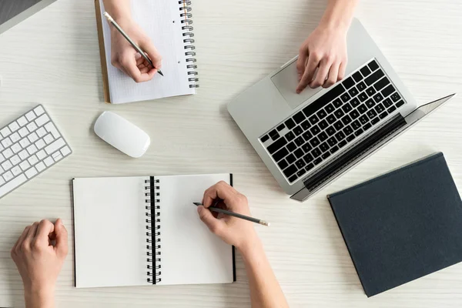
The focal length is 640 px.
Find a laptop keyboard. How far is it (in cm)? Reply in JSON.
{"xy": [332, 122], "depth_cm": 119.9}
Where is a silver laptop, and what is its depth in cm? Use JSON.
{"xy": [326, 118], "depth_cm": 120.0}
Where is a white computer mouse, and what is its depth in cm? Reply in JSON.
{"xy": [122, 134], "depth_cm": 119.1}
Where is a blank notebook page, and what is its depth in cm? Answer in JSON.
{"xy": [109, 232], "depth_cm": 119.7}
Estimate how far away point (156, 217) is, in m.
1.204
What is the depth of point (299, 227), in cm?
122.0
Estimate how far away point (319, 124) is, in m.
1.198
